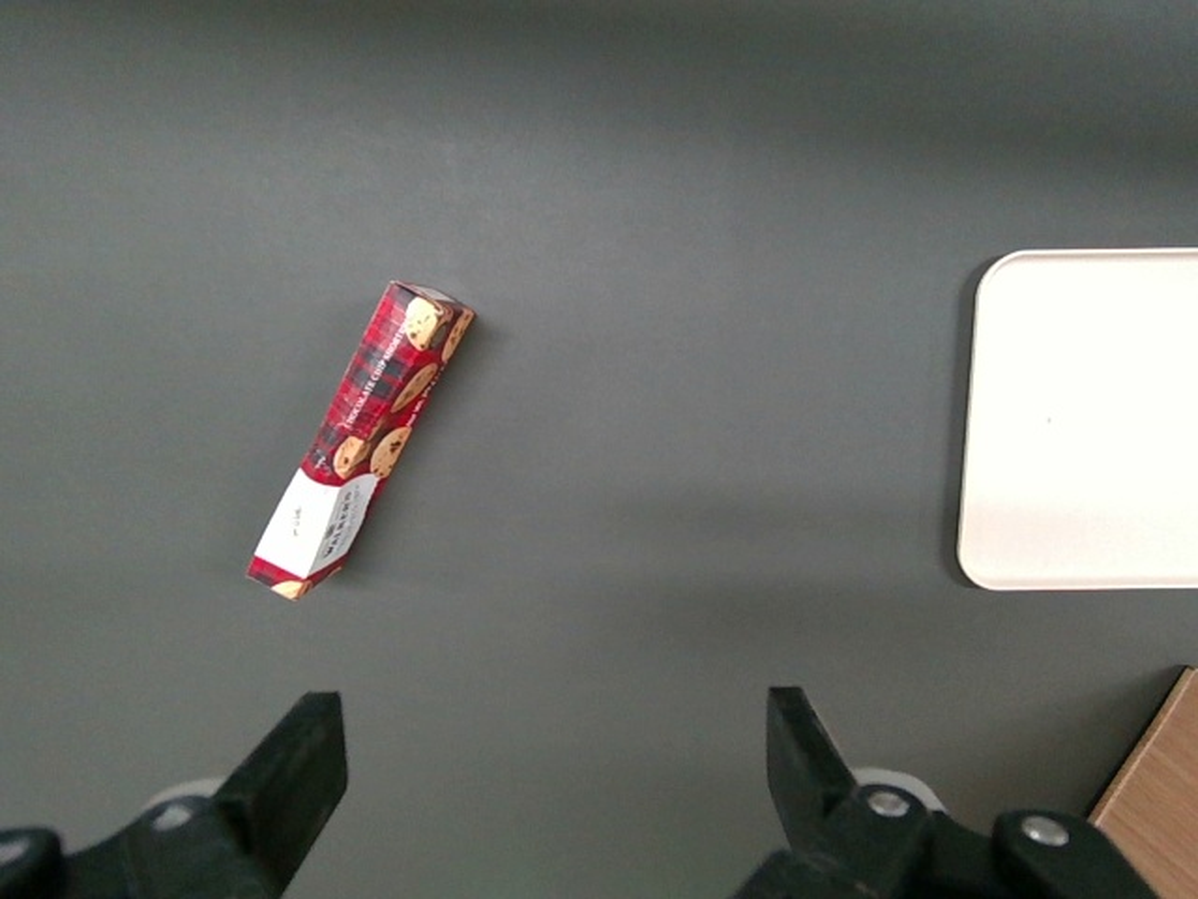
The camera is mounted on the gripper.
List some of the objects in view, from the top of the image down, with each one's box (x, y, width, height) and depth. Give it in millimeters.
- white tray: [958, 249, 240, 341]; 566 mm
- red cookie box: [247, 283, 228, 316]; 455 mm

